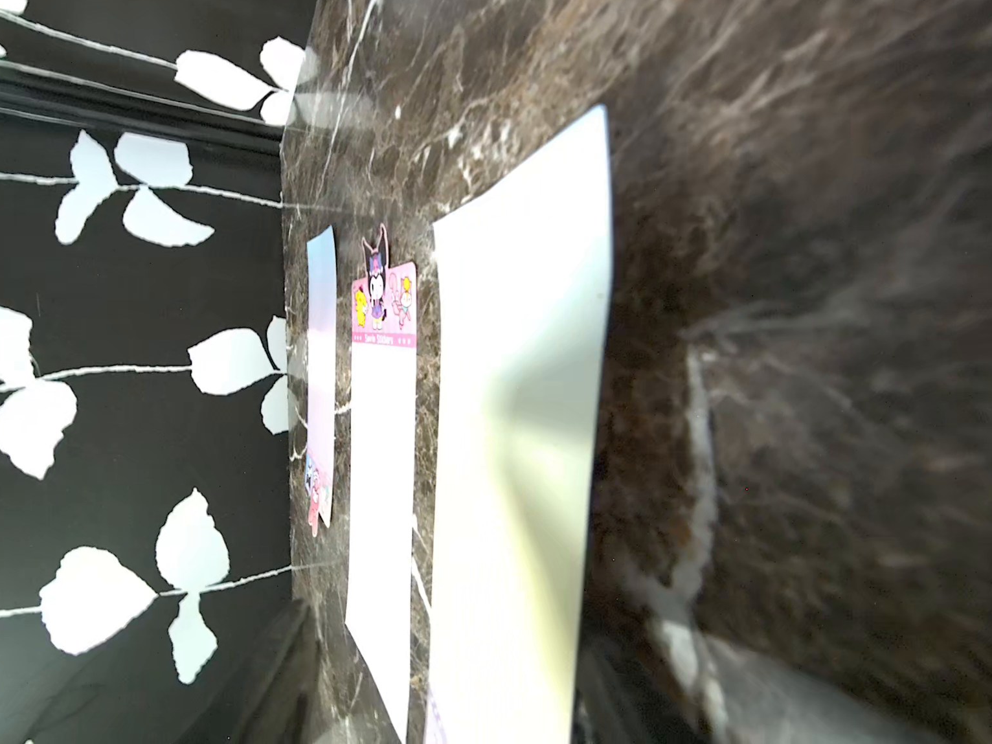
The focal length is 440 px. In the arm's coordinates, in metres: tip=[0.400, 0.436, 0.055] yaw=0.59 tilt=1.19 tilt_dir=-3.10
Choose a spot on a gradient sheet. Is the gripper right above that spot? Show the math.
Gradient sheet: pixel (518, 404)
Spot straight below the gripper: (560, 585)
Gap right in the image ≈ -0.015 m
Gap up in the image ≈ 0.041 m
Image right, in the arm's axes = (cos(yaw), sin(yaw)) = (cos(0.59), sin(0.59)) = (0.831, 0.556)
Image up, in the arm's axes = (-sin(yaw), cos(yaw)) = (-0.556, 0.831)
Move = gap right · image right + gap up · image up = -0.015 · (0.831, 0.556) + 0.041 · (-0.556, 0.831) = (-0.035, 0.026) m
Goal = tip + move = (0.400, 0.436) + (-0.035, 0.026) = (0.365, 0.462) m
Distance to move = √((-0.035)² + 0.026²) = 0.044 m
Lined up (within 0.02 m)? 0.044 ≥ 0.02, so no
